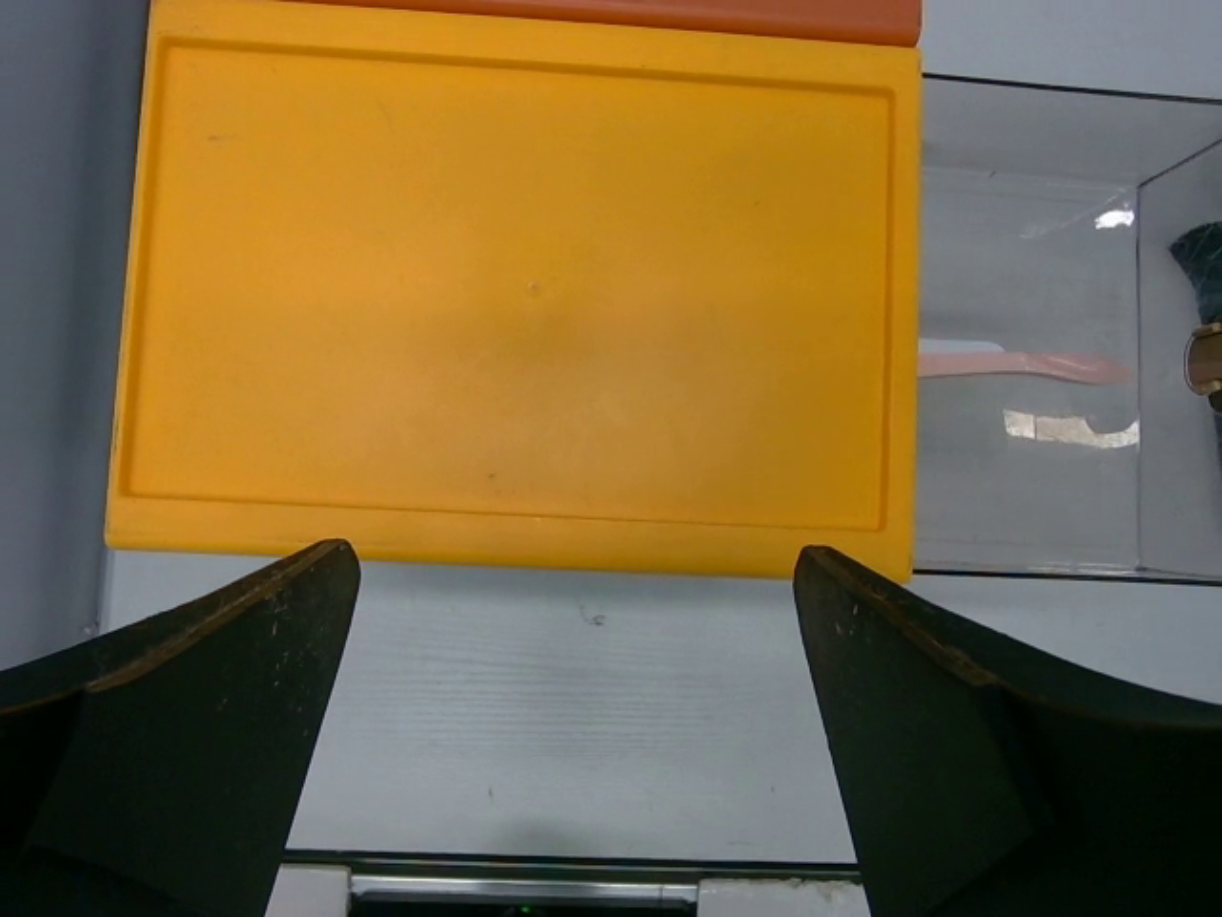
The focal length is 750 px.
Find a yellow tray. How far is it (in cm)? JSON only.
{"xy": [518, 287], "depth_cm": 21.8}
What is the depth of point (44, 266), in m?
0.422
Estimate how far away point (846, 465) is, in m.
0.217
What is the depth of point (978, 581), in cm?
45.0
